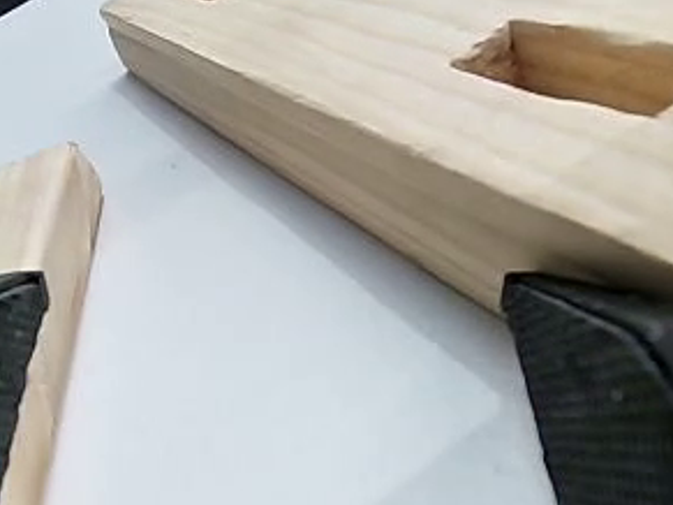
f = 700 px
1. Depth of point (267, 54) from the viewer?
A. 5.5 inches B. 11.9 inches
A. 5.5 inches
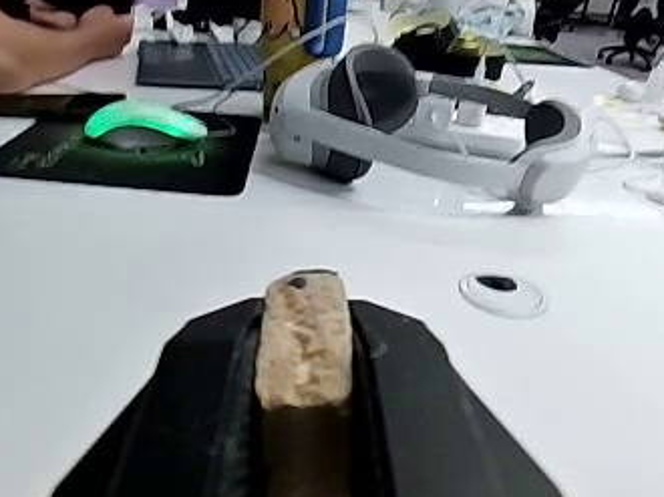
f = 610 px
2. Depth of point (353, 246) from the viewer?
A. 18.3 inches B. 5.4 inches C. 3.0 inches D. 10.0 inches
A. 18.3 inches
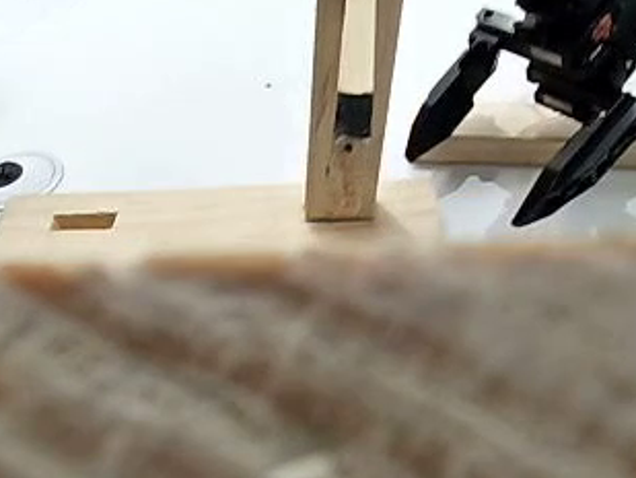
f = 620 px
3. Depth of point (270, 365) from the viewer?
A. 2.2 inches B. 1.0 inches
A. 2.2 inches
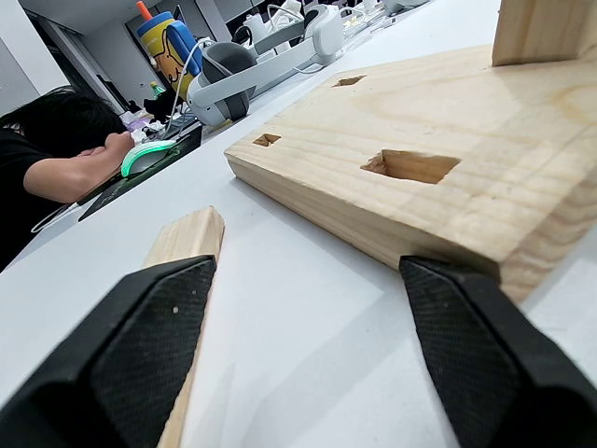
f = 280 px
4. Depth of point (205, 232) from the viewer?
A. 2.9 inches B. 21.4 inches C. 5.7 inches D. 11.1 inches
C. 5.7 inches
